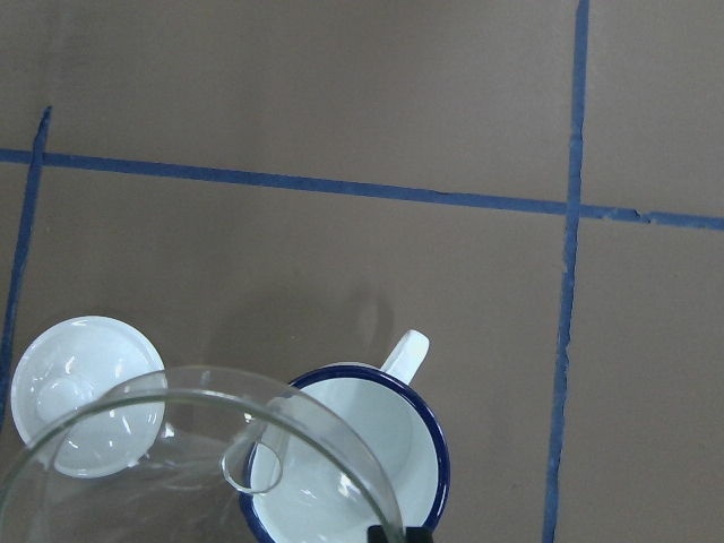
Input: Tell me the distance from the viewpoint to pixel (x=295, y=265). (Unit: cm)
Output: About 38.6 cm.
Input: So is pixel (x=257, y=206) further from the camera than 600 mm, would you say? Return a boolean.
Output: false
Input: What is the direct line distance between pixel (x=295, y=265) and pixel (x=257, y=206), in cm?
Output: My estimate is 5.2 cm.
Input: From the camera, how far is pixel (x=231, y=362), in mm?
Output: The camera is 381 mm from pixel (x=231, y=362).
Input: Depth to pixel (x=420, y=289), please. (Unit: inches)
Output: It's 15.2 in away.
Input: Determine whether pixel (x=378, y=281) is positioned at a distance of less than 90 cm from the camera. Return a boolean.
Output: true
